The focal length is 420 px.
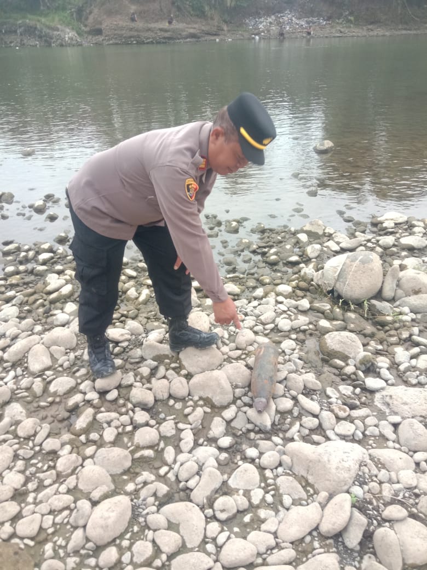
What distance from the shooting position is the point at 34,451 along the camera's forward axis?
2.66 metres

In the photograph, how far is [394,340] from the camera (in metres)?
3.59

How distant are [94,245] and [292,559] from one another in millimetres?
2053

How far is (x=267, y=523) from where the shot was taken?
2.25 m

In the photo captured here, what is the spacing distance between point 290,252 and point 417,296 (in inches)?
69.0

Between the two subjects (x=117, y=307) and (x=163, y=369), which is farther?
(x=117, y=307)

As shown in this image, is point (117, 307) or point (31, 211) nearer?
point (117, 307)

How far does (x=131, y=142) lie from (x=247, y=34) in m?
54.0

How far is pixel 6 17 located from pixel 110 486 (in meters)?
59.1

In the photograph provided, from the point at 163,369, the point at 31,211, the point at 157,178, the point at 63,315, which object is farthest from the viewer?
the point at 31,211

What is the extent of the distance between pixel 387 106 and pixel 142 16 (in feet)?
149

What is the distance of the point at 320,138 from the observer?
10016 millimetres

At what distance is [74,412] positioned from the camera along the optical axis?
9.67 feet

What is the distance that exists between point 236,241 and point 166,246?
3010mm

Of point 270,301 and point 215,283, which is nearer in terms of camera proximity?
point 215,283

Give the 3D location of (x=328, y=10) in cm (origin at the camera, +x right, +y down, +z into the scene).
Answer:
(1441, -3449, 5303)

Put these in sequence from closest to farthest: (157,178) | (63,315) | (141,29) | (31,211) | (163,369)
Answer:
(157,178) < (163,369) < (63,315) < (31,211) < (141,29)

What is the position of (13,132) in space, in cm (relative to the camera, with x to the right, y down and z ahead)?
(-541, -412, 1141)

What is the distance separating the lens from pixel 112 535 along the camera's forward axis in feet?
7.20

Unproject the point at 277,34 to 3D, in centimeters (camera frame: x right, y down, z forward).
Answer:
(724, -2843, 4791)

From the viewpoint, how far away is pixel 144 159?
7.54 feet

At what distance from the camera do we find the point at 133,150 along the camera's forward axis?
7.81ft

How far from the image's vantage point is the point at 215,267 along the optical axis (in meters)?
2.42
